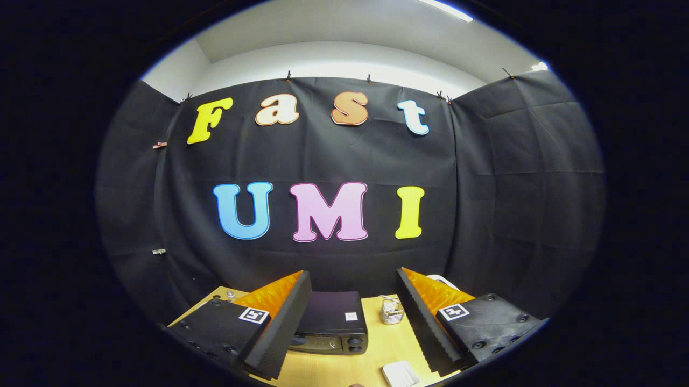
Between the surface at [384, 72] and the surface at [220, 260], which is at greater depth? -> the surface at [384, 72]
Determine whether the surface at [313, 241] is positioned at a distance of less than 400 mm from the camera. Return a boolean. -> false
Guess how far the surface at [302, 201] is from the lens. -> 758 mm
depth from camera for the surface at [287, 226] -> 758 mm
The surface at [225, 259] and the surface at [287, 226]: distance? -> 422 mm
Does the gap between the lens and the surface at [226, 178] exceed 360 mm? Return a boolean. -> true
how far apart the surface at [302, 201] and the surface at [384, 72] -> 1067 mm
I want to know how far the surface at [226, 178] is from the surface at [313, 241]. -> 554 mm
